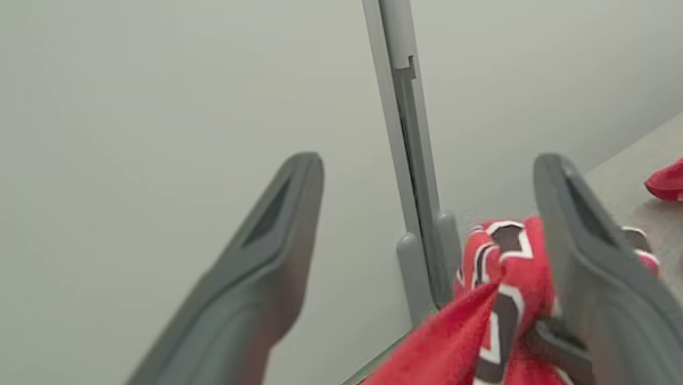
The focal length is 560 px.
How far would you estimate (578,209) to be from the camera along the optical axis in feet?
0.28

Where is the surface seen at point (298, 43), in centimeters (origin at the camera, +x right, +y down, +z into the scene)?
(-5.0, -17.9, 67.2)

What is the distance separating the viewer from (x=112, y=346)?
648 mm

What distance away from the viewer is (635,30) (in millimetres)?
1052

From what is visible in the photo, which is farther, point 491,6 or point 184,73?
point 491,6

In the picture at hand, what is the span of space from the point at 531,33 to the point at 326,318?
558mm

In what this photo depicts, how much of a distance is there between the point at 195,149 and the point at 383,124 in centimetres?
25.4

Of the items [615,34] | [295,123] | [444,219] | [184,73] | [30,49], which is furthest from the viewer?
[615,34]

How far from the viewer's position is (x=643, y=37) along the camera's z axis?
107.9 centimetres

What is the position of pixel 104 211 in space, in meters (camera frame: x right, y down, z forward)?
(-0.231, 0.016, 0.606)

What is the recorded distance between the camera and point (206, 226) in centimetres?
67.0

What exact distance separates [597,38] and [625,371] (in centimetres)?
107.9

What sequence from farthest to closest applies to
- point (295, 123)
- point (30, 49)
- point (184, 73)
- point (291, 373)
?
point (291, 373), point (295, 123), point (184, 73), point (30, 49)

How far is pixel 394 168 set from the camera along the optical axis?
2.627ft

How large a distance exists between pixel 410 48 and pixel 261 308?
0.72 meters

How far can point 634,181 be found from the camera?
23.09 inches

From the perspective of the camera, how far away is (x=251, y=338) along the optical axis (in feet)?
0.27

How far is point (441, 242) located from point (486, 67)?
28.8cm

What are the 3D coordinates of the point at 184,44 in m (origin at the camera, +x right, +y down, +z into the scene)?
(-0.161, -0.155, 0.603)

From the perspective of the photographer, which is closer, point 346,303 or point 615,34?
point 346,303

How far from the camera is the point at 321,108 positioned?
2.330 feet

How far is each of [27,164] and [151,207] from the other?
0.395 feet

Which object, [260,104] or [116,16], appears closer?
[116,16]
